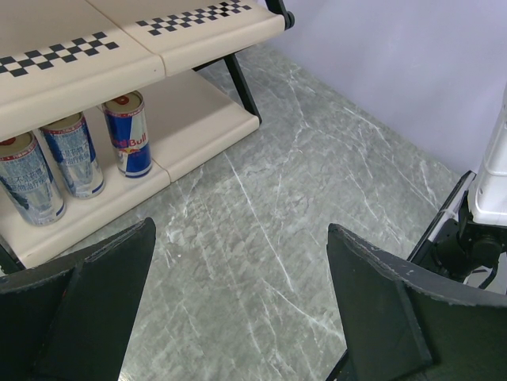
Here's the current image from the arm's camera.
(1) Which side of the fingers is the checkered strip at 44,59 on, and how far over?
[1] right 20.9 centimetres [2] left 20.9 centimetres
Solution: 2
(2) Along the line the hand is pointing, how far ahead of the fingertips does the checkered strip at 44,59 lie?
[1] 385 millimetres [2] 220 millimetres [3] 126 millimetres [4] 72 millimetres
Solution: 2
